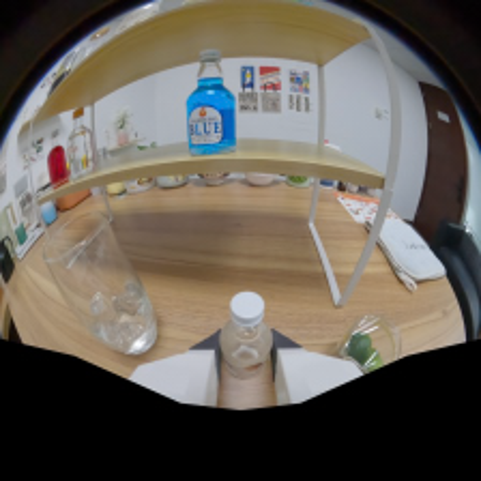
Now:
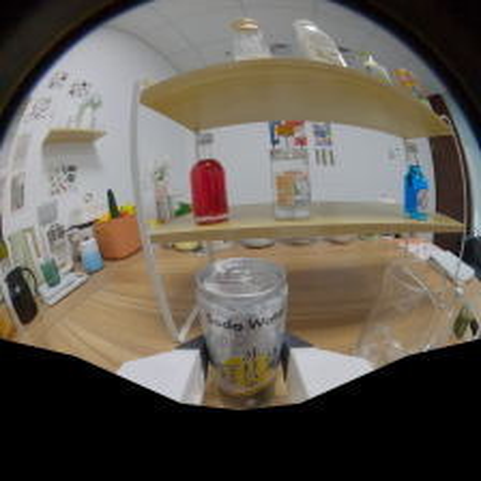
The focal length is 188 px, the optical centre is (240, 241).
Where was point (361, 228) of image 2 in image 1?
[97, 179]
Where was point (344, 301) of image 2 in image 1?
[188, 248]
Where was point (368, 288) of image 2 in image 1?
[231, 238]
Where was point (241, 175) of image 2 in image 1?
hidden
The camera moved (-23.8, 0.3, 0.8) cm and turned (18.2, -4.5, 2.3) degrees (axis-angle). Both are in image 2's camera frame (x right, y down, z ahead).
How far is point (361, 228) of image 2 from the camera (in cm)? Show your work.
Same point in image 1: (97, 179)
Lens distortion: too large to triangulate
Depth by eye ≈ 14.6 cm
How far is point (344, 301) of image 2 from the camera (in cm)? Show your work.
Same point in image 1: (188, 248)
Lens distortion: too large to triangulate
Depth by eye ≈ 27.7 cm
